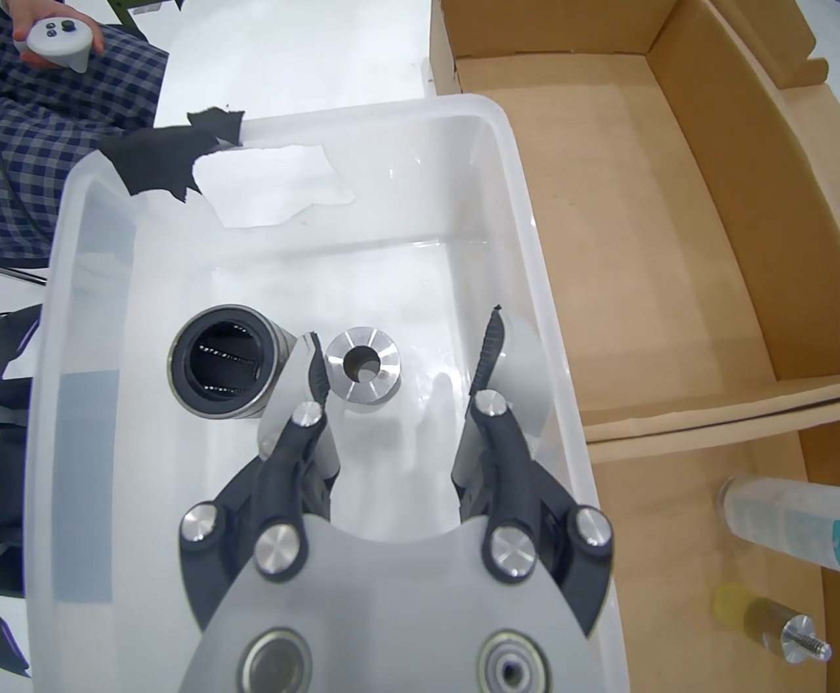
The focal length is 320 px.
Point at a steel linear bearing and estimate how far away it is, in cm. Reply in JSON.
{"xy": [224, 369], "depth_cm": 16.4}
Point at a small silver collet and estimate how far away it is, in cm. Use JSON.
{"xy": [362, 372], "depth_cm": 16.5}
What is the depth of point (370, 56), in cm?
27.2
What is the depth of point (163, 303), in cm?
21.6
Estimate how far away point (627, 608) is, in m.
0.164
